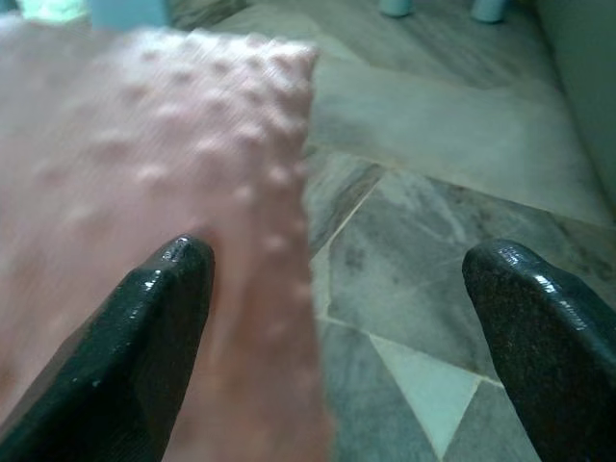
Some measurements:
Is it the case that point (589, 204) lies farther from the camera than point (97, 250)? Reply YES or NO. YES
Check if point (551, 392) is closer to camera than point (474, 275). Reply YES or NO. YES
camera to point (497, 121) longer than camera to point (466, 198)? Reply YES or NO. YES
Length of the straight line joining point (113, 93) and point (474, 275)? 13.6cm
Looking at this photo, what's the depth of point (113, 93)? 14.1cm
How distant is point (97, 250) from point (466, 198)? 66.0cm
Point (497, 121) from point (551, 392), distance? 85.2cm
